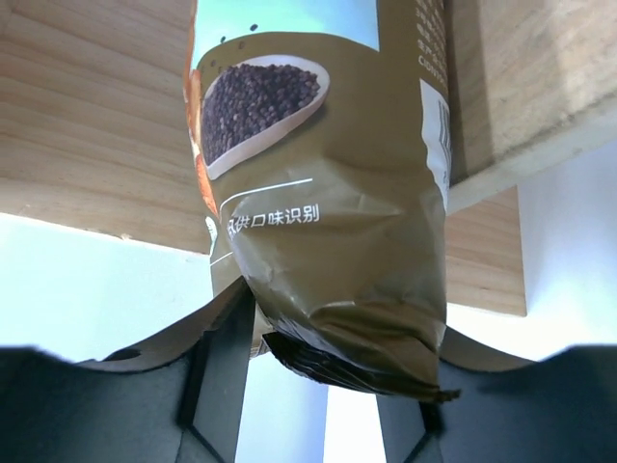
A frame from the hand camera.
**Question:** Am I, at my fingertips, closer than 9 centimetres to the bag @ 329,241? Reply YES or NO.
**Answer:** YES.

